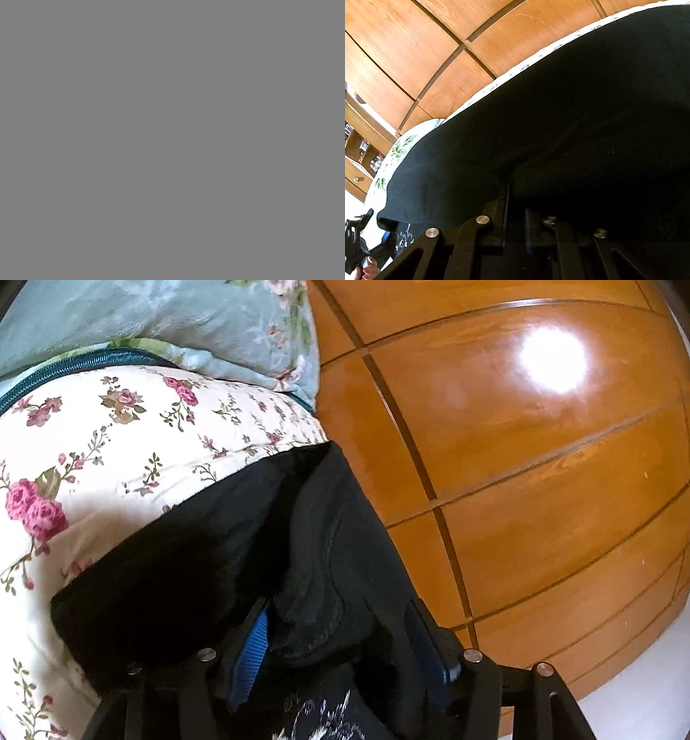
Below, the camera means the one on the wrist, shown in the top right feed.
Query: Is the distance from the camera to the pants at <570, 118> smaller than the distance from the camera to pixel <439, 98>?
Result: Yes.
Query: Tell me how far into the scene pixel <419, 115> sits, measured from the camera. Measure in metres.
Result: Roughly 0.687 metres.
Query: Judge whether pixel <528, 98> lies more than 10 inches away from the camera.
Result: No.
